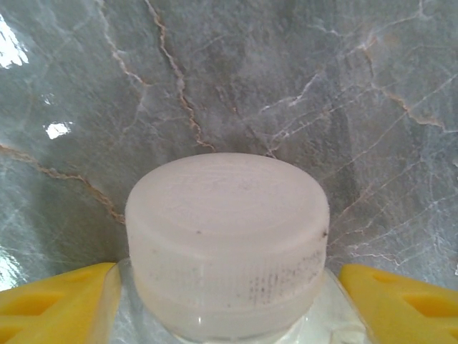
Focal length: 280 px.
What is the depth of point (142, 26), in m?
0.063
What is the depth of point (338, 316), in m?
0.091
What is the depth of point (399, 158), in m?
0.088
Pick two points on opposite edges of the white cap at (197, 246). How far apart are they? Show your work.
Real size ≈ 5.0 cm
Edge pixels: (129, 248), (325, 245)
Size in the image = √((325 − 129)² + (248 − 245)²) = 196 px
